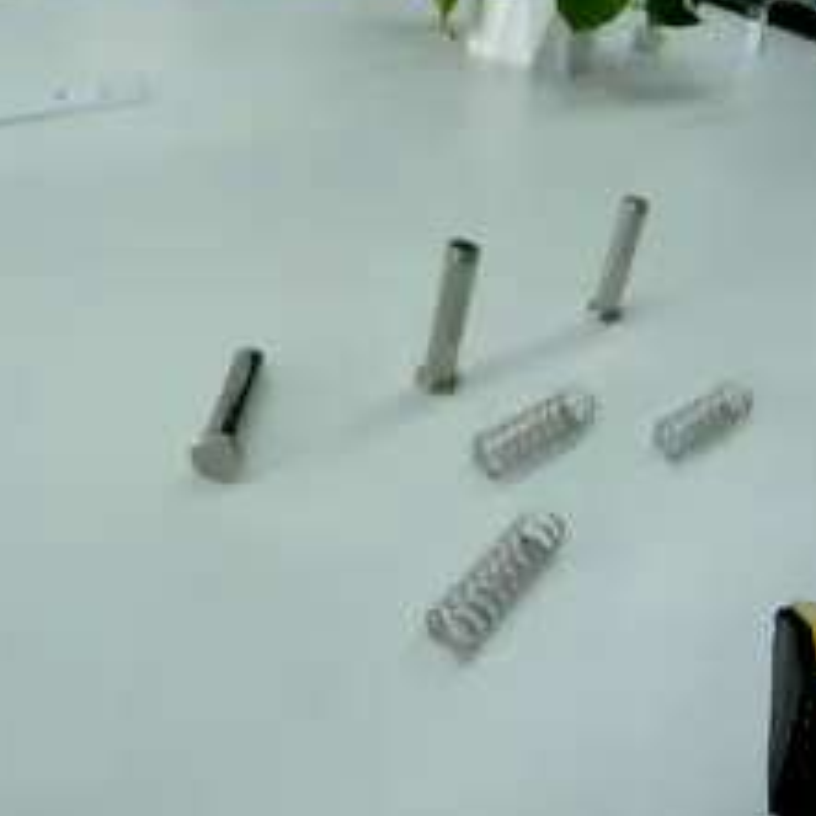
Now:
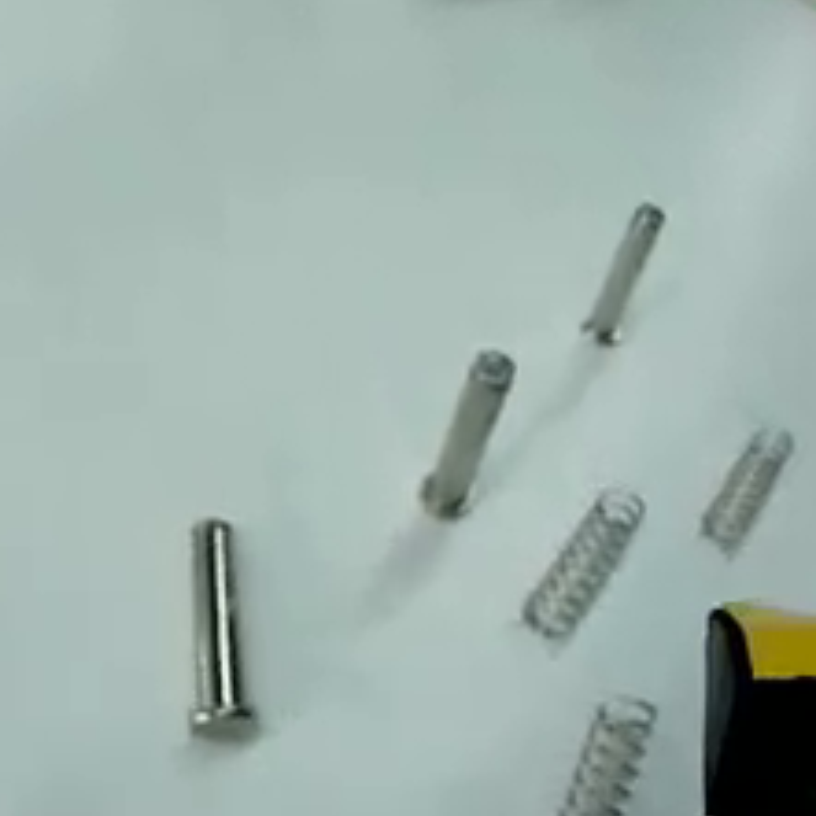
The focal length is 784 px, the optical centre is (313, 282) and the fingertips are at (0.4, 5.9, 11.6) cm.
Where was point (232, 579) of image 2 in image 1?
[251, 384]
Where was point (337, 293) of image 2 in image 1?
[396, 263]
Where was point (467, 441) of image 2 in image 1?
[450, 325]
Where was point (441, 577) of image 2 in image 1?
[417, 425]
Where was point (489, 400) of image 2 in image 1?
[462, 277]
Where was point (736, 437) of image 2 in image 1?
[698, 387]
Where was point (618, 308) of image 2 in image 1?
[618, 289]
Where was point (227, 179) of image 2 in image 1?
[336, 191]
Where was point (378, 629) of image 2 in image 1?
[355, 442]
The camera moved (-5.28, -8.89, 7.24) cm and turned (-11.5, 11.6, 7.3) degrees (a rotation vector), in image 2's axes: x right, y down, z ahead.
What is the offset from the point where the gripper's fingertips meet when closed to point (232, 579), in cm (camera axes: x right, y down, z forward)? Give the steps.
Match in image 1: (251, 384)
Lens distortion: large, but it has little effect on this depth
Without the rotation = (251, 384) rotated by (11.5, -11.6, -7.3) degrees = (91, 244)
Shift in y = 244 - 579 = -335 px
Pixels from centre = 244 - 282 = -38 px
Depth = (focal length * move down - pixels from centre * move ahead) / shift = (784 * (-8.89) - (-38) * 7.24) / (-335) = (-6969.76 - (-275.12)) / (-335) = -6694.64 / (-335) = 20.0 cm
Right of the camera: about -2.2 cm
Down from the camera: about 8.0 cm
From the fingertips = (right, down, depth) - fingertips = (-2.2, 8.0, 20.0) - (0.4, 5.9, 11.6) = (-2.6, 2.1, 8.4) cm
Would closing now pinch that exact spot? no
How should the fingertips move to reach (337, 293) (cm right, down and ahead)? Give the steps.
Match in image 1: (396, 263)
Lens distortion: small
Without the rotation = (396, 263) rotated by (11.5, -11.6, -7.3) degrees = (223, 102)
Shift in y = 102 - 293 = -191 px
Pixels from centre = 102 - 282 = -180 px
Depth = (focal length * move down - pixels from centre * move ahead) / shift = (784 * (-8.89) - (-180) * 7.24) / (-191) = (-6969.76 - (-1303.2)) / (-191) = -5666.56 / (-191) = 29.7 cm
Right of the camera = (x - centre x) * depth / focal length = (337 - 313) * 29.7 / 784 = 0.9 cm
Down from the camera = (y - centre y) * depth / focal length = (293 - 282) * 29.7 / 784 = 0.4 cm
From the fingertips = (right, down, depth) - fingertips = (0.9, 0.4, 29.7) - (0.4, 5.9, 11.6) = (0.5, -5.5, 18.1) cm
Would closing now pinch that exact spot? no
